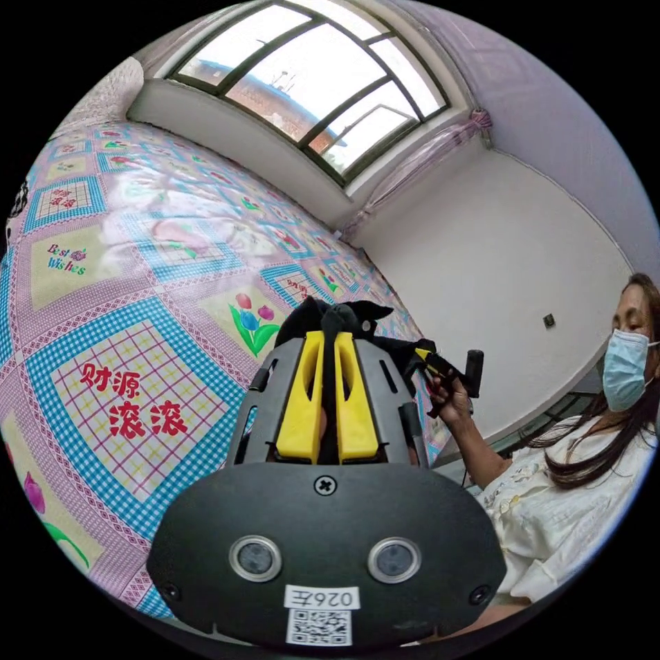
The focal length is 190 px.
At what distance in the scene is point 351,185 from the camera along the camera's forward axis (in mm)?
1767

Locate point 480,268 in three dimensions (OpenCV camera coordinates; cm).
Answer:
(132.4, -56.0, 137.4)

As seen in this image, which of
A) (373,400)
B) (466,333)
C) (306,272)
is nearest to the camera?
(373,400)

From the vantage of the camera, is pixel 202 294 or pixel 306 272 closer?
pixel 202 294

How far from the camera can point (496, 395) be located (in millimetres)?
1145

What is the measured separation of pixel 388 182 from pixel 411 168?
0.958 feet

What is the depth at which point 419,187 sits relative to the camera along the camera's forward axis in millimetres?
1699

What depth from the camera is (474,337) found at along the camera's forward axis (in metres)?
1.354

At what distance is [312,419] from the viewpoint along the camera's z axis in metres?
0.072

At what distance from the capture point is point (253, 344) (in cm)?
36.4

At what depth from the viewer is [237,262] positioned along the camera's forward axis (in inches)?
19.05

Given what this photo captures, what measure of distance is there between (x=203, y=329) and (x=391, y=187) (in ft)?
7.035

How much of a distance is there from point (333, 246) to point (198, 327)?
135.6 centimetres

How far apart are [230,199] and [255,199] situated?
0.274 meters

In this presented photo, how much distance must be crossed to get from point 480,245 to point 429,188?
94.0cm

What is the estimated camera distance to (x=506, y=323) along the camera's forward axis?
1.184m

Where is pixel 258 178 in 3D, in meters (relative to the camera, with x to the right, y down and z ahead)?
(-0.609, -1.291, 1.311)

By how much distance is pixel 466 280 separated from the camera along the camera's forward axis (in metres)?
1.454

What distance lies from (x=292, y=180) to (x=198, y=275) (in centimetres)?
173.1

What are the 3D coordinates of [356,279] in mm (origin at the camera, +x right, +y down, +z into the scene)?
(180, -347, 1301)

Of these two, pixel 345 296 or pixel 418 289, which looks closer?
pixel 345 296

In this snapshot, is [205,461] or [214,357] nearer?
[205,461]

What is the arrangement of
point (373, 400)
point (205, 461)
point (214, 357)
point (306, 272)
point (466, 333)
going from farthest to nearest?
point (466, 333)
point (306, 272)
point (214, 357)
point (205, 461)
point (373, 400)
